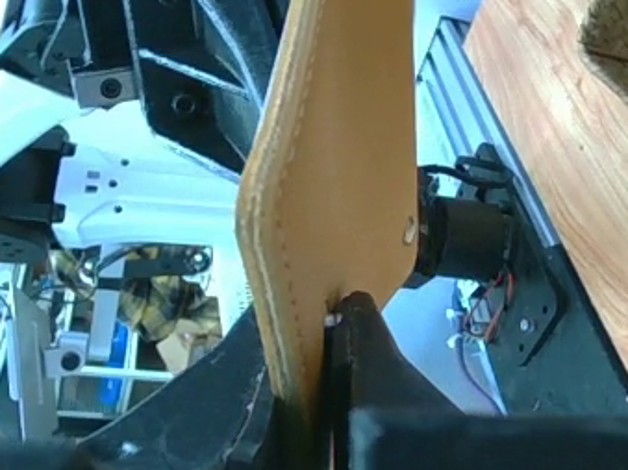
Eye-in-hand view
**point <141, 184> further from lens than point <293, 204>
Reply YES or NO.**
YES

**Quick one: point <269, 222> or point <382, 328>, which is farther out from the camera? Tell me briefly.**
Farther: point <382, 328>

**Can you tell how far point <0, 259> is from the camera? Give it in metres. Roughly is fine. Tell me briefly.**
0.55 metres from the camera.

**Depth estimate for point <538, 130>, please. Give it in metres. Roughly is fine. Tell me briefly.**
Maybe 0.61 metres.

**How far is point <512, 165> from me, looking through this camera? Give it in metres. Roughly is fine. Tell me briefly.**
0.64 metres or so.

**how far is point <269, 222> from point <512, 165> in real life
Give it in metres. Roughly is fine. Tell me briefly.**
Straight line: 0.58 metres.

